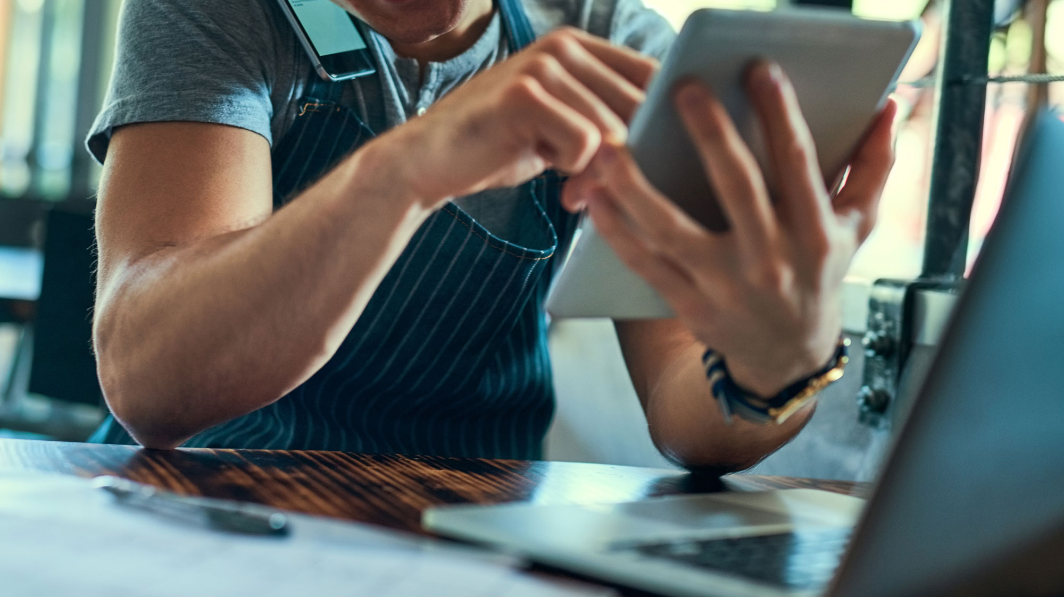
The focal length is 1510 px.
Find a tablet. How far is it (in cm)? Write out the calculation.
Location: (721, 59)
Opposite edges: (546, 305), (858, 18)
Apparent size = √((858 − 546)² + (305 − 18)²) = 424 px
Actual size ≈ 24.9 cm
Depth = focal length × actual size ÷ apparent size = 1510 × 24.9 ÷ 424 = 88.7 cm
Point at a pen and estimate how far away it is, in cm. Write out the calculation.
Location: (194, 508)
Opposite edges: (92, 482), (288, 529)
Apparent size = √((288 − 92)² + (529 − 482)²) = 202 px
Actual size ≈ 10.6 cm
Depth = focal length × actual size ÷ apparent size = 1510 × 10.6 ÷ 202 = 79.2 cm
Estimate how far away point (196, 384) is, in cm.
106.1
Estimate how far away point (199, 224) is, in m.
1.12
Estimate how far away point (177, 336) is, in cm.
105.0
